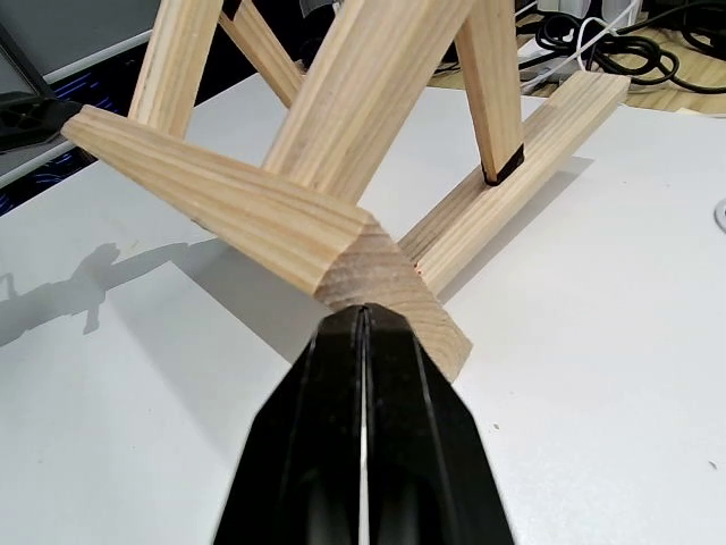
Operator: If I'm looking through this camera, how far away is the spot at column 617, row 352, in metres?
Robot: 0.182 m
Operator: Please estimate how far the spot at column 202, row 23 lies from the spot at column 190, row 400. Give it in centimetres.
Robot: 22.5 cm
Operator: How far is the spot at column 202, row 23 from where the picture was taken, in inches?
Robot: 7.6 in
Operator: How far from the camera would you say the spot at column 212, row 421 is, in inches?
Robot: 8.3 in
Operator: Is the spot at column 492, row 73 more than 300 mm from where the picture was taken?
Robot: nope
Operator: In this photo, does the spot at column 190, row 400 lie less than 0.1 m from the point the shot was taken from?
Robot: nope
